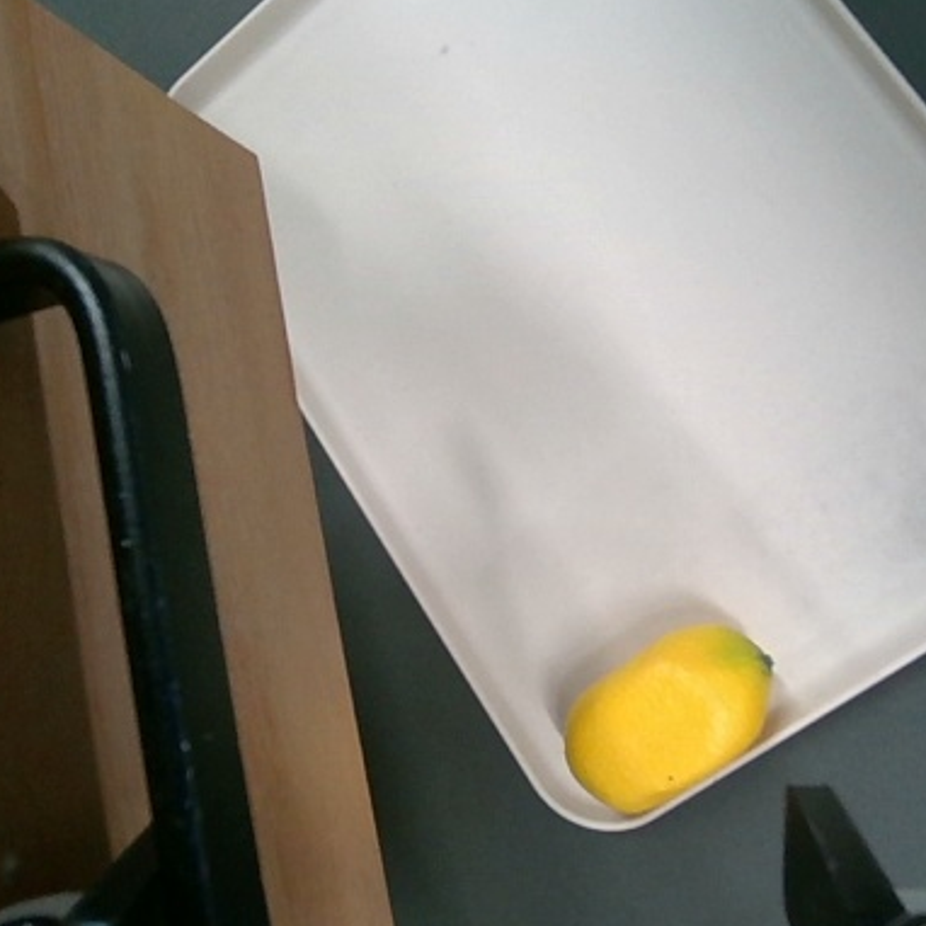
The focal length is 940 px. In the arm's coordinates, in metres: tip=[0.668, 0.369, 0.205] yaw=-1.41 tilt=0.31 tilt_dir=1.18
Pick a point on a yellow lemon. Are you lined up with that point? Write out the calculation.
Yellow lemon: pixel (658, 723)
Where the gripper would land: (674, 642)
Offset right in the picture ≈ -0.004 m
Offset up in the picture ≈ -0.027 m
Picture right, in the arm's axes = (cos(yaw), sin(yaw)) = (cos(-1.41), sin(-1.41)) = (0.160, -0.987)
Picture up, in the arm's axes = (-sin(yaw), cos(yaw)) = (0.987, 0.160)
Move = offset right × picture right + offset up × picture up = -0.004 × (0.160, -0.987) + (-0.027) × (0.987, 0.160) = (-0.027, 0.000) m
New position = tip + move = (0.668, 0.369) + (-0.027, 0.000) = (0.641, 0.369) m
Distance to move = √((-0.027)² + 0.000²) = 0.027 m
Lined up (within 0.02 m)? 0.027 ≥ 0.02, so no
